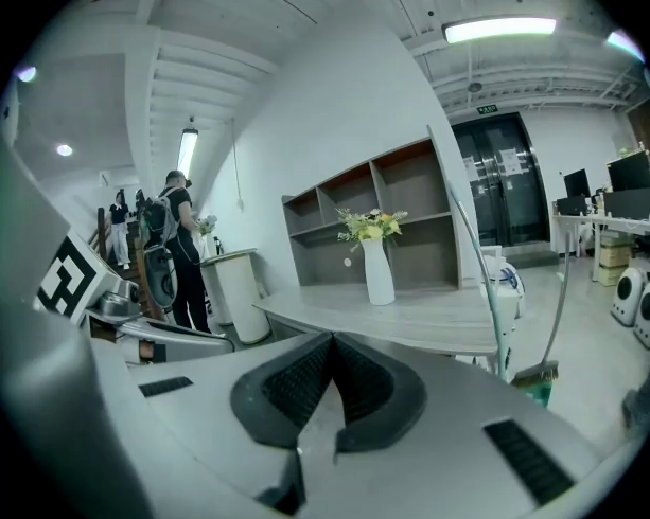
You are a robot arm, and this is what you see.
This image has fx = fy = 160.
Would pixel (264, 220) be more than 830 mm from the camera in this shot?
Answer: Yep
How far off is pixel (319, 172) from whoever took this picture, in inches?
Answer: 36.0
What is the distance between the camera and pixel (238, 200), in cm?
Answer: 178.5
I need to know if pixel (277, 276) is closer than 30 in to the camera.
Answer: Nope
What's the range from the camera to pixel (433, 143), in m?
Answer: 0.413
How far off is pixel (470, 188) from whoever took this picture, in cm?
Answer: 45.6
